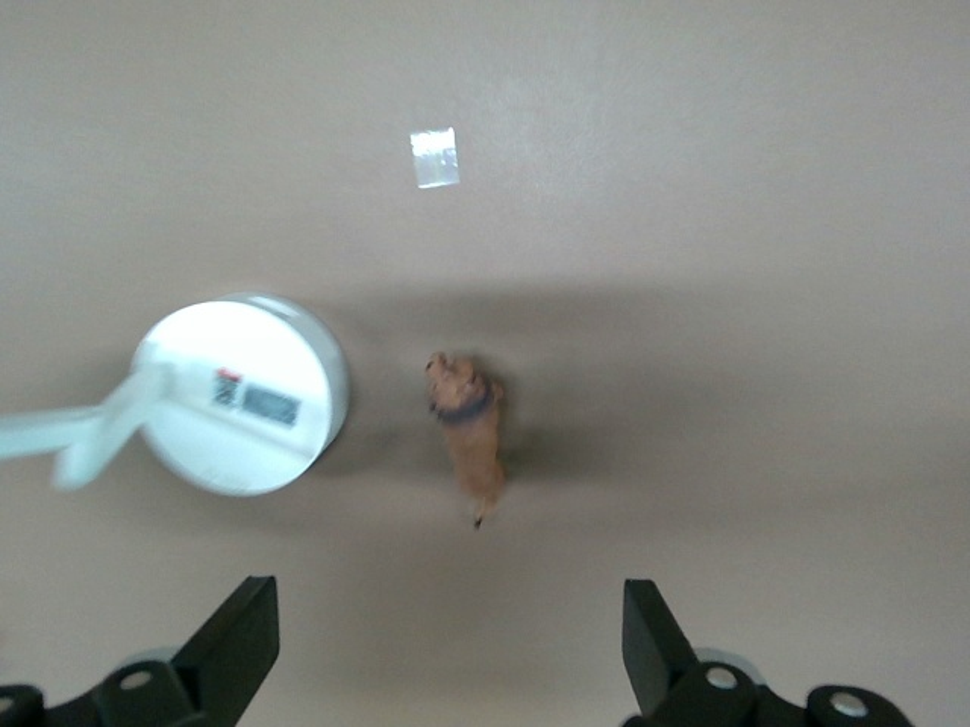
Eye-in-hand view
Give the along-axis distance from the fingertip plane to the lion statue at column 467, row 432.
About 0.146 metres.
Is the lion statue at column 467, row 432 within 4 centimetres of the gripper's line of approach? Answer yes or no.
Yes.
